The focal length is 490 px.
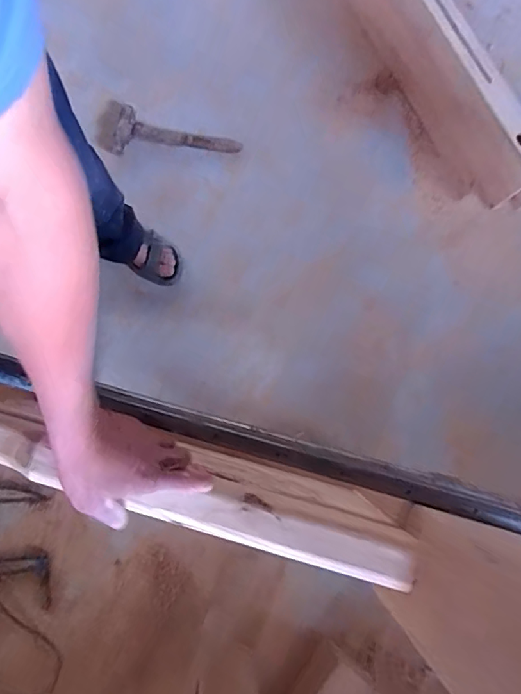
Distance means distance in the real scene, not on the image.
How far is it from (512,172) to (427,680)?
3.643ft

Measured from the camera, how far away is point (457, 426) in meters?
1.212

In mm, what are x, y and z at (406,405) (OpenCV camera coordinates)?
(341, 134, 1218)

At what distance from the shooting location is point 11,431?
535mm

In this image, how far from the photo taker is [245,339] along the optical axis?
123.0 centimetres

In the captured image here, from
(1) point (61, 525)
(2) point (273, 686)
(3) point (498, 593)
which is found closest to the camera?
(3) point (498, 593)

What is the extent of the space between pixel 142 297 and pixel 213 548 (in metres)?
0.638

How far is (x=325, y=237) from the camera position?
125.9cm

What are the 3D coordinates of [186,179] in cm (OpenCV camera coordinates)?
(-19.0, -43.2, 121.9)

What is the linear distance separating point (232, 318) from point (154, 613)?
68.5 centimetres

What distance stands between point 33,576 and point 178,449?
82.3 cm

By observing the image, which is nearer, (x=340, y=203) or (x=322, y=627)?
(x=322, y=627)

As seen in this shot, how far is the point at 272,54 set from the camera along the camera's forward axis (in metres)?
1.309

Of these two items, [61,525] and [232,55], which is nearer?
[61,525]

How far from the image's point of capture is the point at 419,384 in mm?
1233

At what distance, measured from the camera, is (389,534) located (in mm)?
531

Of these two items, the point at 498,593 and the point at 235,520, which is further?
the point at 235,520

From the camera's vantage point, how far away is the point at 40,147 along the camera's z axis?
277 millimetres

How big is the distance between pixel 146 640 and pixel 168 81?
1375 millimetres

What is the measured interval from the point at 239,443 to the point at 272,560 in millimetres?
745

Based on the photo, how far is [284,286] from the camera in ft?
4.136

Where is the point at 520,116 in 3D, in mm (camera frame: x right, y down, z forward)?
(533, -482, 1046)

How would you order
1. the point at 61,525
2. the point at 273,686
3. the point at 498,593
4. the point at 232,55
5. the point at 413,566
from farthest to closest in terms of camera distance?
the point at 232,55 > the point at 61,525 > the point at 273,686 > the point at 413,566 > the point at 498,593
